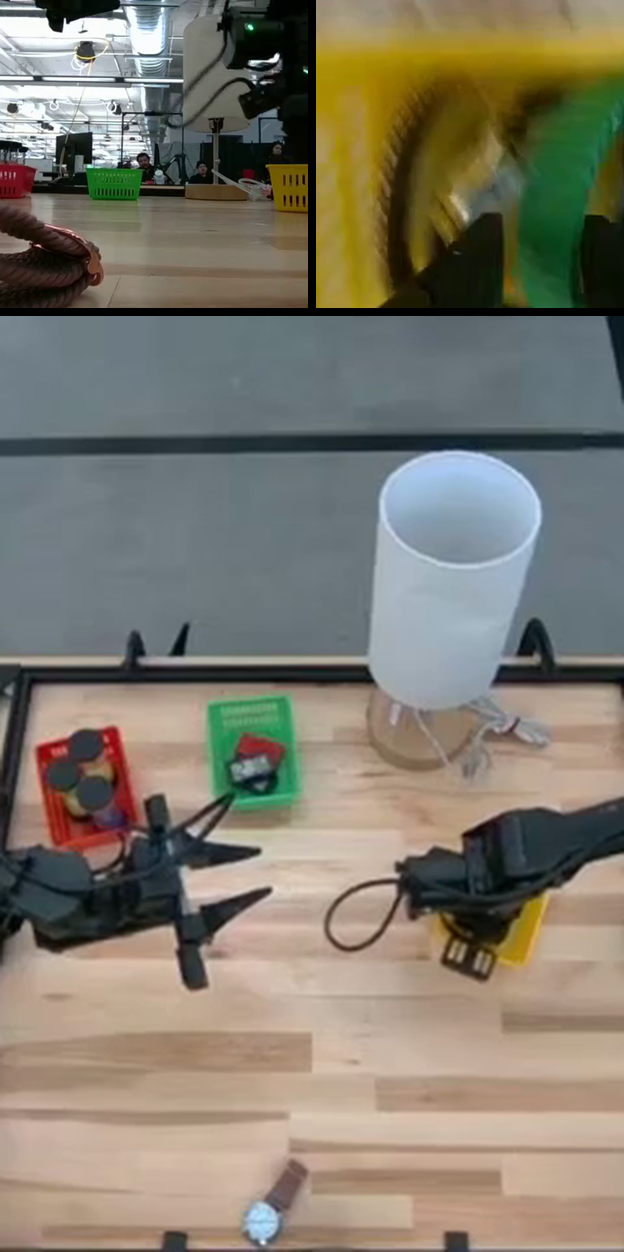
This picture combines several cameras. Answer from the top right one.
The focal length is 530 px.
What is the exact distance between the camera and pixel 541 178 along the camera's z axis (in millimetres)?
114

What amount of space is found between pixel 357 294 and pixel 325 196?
33 millimetres

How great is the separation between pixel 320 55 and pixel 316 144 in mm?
24

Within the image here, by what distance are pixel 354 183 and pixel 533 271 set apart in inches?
2.41

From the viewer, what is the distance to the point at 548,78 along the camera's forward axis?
14.2 centimetres

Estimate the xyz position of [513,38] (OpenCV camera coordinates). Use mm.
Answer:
(12, -31, 139)

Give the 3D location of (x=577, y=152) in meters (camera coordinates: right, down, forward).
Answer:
(0.023, 0.000, 0.110)

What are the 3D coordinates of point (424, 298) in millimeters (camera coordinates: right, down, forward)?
(-6, 19, 70)

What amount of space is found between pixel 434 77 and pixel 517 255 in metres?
0.053

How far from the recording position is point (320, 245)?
155 millimetres

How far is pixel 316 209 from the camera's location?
0.497 ft

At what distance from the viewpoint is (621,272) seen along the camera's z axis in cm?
7.9

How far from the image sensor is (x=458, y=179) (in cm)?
12.6

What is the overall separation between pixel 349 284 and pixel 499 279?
0.085m

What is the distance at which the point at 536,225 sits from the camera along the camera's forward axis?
112mm

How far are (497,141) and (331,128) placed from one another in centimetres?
4.8

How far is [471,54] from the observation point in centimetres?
13.9

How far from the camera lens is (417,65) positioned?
139mm
